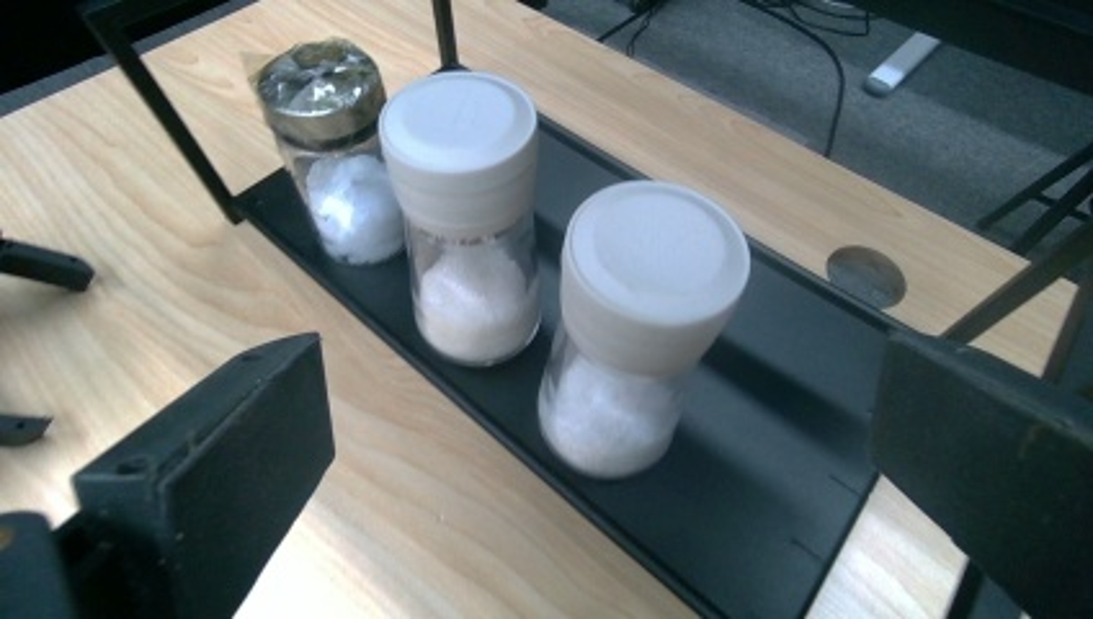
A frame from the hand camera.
Suppose the image is mirrored top-to-bottom; is the white-capped jar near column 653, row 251 then positioned higher in it than the crinkled silver lid? Answer: yes
If the photo were rotated 180 degrees, would the crinkled silver lid be to the right or left of the white-capped jar? Answer: right
Which appears later when sweeping across the photo from right to left, the white-capped jar or the crinkled silver lid? Answer: the crinkled silver lid
